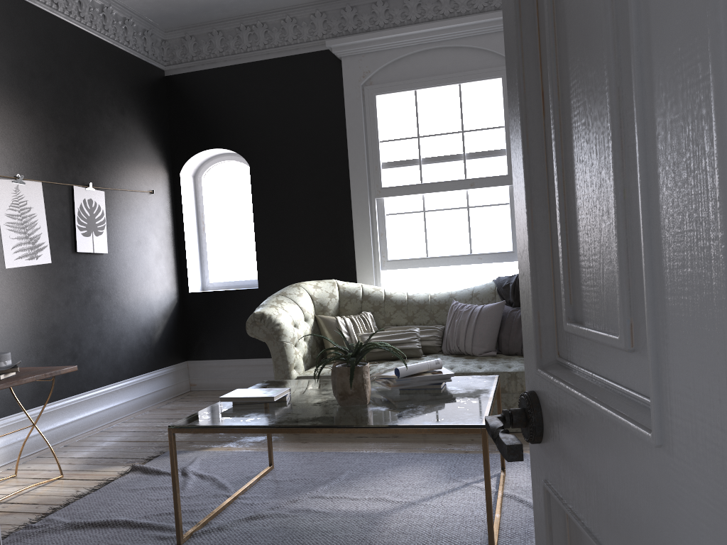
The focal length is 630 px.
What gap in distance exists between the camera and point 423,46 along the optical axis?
6.01 m

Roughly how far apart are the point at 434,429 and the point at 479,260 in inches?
144

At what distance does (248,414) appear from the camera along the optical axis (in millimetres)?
3005

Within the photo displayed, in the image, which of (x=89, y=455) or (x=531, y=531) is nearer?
(x=531, y=531)

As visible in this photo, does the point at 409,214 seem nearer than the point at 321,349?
No

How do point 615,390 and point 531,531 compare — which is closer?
point 615,390

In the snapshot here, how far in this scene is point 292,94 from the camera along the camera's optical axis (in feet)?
21.4

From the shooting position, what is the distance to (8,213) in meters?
4.70

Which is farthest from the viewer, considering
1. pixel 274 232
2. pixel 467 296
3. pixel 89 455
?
pixel 274 232

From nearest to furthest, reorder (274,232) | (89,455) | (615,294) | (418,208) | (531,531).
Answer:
(615,294)
(531,531)
(89,455)
(418,208)
(274,232)

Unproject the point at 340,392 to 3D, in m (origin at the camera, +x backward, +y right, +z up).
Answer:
(-3.03, -0.11, -0.52)

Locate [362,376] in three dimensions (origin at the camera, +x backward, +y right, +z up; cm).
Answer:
(-302, -1, -44)

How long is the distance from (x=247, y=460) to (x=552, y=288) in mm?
3629

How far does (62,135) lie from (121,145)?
80 cm

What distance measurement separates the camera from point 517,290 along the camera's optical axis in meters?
5.32

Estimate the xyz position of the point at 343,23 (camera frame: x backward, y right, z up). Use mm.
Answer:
(-6303, -203, 2618)

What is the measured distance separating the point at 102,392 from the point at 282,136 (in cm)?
307

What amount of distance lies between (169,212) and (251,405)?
13.6ft

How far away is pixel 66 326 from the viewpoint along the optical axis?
521cm

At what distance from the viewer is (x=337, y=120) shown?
252 inches

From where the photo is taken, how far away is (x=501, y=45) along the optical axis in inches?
230

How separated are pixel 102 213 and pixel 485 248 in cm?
357

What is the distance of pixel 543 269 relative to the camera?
0.90m
